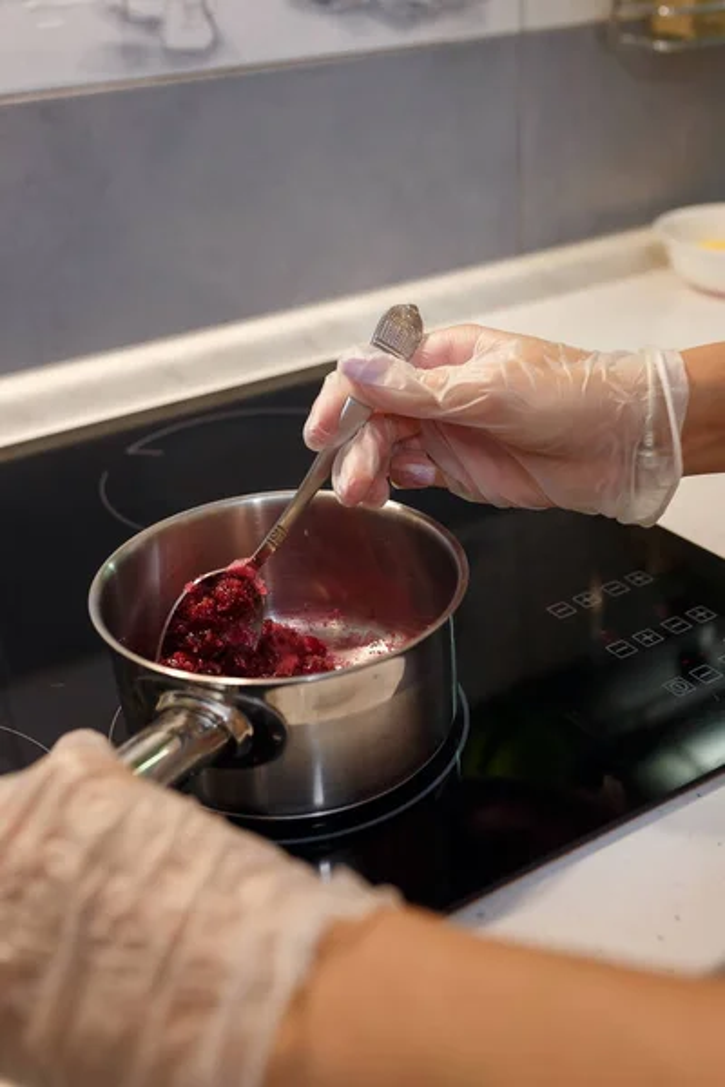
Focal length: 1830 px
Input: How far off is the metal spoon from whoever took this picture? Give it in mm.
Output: 816 mm
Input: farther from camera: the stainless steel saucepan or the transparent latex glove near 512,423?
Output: the transparent latex glove
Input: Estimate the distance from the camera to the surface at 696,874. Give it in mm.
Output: 683 mm
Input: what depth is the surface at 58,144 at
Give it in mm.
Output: 1001 mm
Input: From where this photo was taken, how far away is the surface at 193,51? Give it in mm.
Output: 1021 mm
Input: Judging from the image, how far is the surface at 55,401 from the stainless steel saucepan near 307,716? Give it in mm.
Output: 419 mm
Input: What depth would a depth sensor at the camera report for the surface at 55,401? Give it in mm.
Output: 1050 mm
